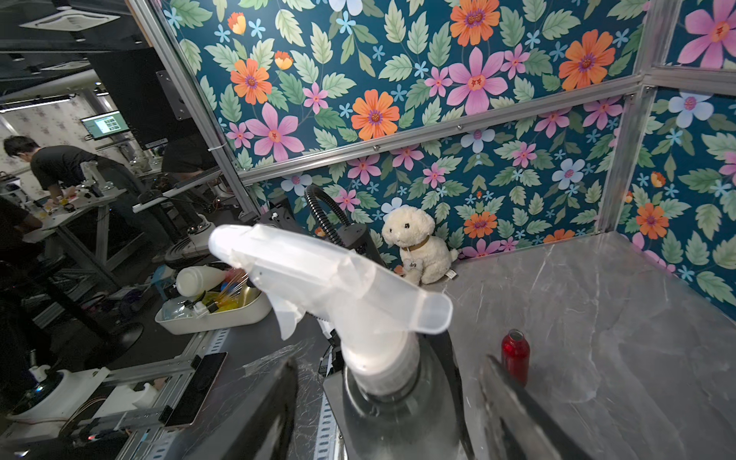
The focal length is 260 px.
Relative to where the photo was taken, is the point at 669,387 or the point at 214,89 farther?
the point at 214,89

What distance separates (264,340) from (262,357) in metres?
0.053

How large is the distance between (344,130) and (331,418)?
643mm

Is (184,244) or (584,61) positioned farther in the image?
(184,244)

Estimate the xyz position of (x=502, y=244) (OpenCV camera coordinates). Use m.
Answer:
(0.395, 0.060, 0.833)

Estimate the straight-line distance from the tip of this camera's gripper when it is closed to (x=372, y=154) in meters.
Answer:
0.597

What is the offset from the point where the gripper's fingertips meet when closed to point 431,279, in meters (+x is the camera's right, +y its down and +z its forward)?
(0.147, 0.096, 0.649)

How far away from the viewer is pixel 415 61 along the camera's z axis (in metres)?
0.582

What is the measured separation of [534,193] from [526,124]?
0.647 feet

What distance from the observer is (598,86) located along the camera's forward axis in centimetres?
60.1

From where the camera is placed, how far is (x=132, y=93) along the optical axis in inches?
24.31

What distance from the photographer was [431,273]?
2.425ft

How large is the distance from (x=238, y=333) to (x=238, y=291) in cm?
11.5

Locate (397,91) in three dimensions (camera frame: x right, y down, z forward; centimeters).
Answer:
(4.1, -29.3, 61.1)

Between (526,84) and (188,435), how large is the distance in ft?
3.510

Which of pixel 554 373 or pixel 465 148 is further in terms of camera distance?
pixel 465 148

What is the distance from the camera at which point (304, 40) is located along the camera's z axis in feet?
1.832

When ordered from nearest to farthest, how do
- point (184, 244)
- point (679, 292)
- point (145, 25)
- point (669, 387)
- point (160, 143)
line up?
point (669, 387), point (145, 25), point (679, 292), point (160, 143), point (184, 244)

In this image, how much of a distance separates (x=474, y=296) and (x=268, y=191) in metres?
0.634

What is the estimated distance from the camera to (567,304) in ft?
2.019

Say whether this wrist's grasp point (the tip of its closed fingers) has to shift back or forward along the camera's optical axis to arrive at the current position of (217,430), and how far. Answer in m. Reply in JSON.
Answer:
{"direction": "back", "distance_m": 0.032}

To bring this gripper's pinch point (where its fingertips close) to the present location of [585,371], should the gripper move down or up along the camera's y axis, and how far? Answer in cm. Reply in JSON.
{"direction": "down", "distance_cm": 21.4}

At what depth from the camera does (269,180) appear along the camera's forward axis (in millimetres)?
721

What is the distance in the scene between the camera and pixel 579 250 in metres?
0.738

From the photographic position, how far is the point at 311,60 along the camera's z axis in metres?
0.577

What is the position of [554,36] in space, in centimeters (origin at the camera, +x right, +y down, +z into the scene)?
(38.0, -38.4, 56.5)

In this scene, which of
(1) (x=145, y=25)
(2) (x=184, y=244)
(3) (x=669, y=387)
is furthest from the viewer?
(2) (x=184, y=244)
